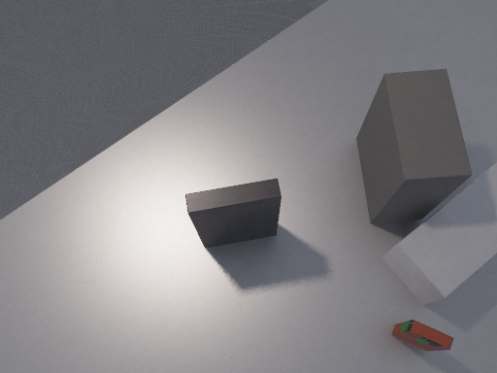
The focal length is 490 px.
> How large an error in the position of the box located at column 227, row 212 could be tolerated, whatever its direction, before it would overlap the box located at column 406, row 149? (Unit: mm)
121
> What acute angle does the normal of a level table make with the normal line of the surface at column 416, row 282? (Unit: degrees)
90
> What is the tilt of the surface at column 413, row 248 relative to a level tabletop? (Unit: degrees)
0
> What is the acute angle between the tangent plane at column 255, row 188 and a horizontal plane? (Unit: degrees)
0
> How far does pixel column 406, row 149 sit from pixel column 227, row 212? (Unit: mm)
188
